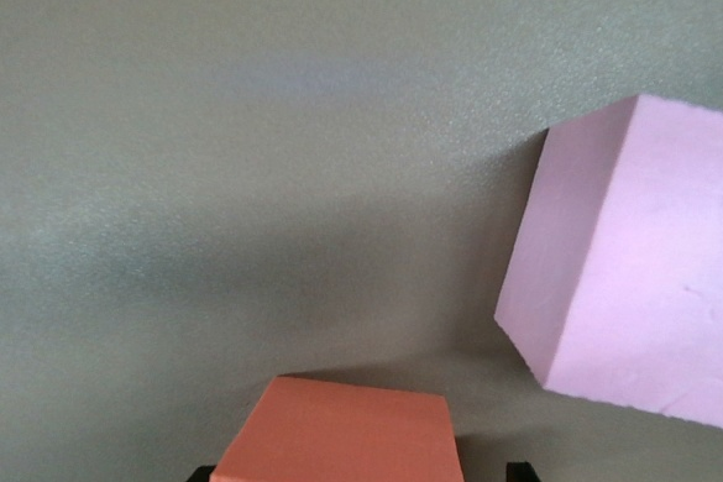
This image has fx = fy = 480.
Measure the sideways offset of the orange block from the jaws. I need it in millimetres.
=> 5 mm left
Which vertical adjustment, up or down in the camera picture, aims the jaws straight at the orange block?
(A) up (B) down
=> (A)
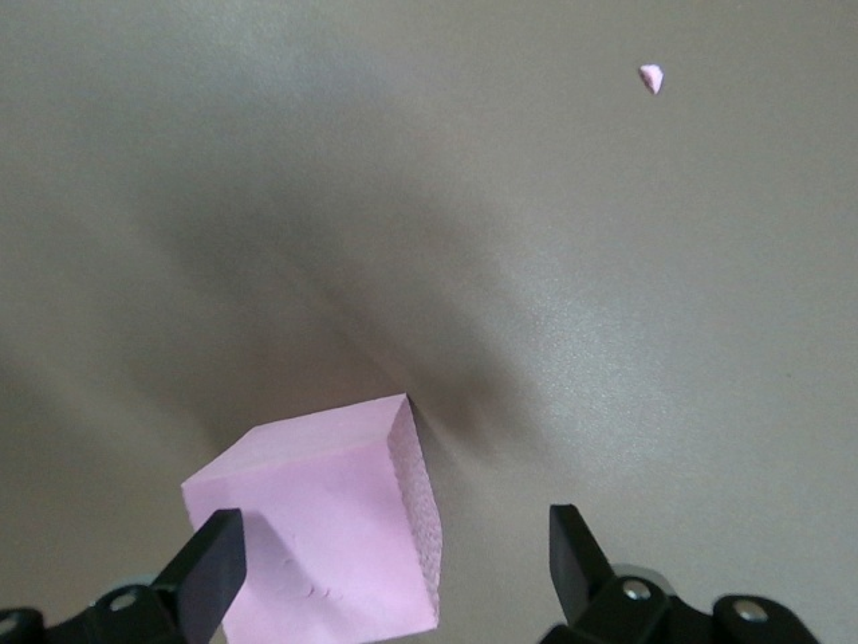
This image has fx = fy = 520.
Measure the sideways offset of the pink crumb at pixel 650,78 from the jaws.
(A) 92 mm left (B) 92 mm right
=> (B)
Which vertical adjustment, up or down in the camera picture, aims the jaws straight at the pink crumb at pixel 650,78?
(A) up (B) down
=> (A)
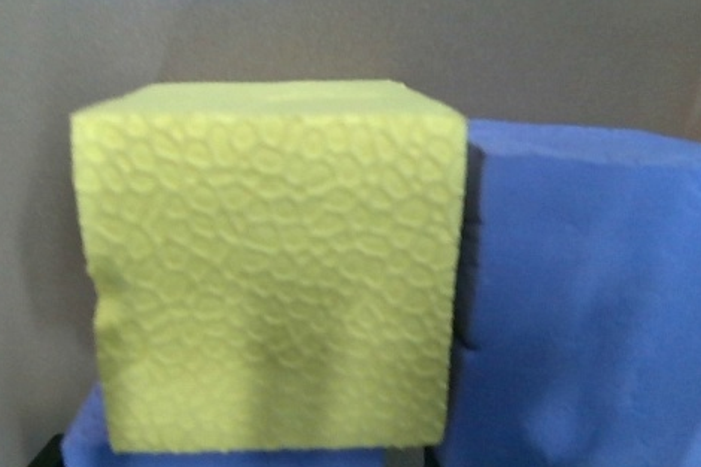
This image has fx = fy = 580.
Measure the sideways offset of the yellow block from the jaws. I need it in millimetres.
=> 6 mm right
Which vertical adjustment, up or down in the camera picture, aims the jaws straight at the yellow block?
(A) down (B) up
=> (B)
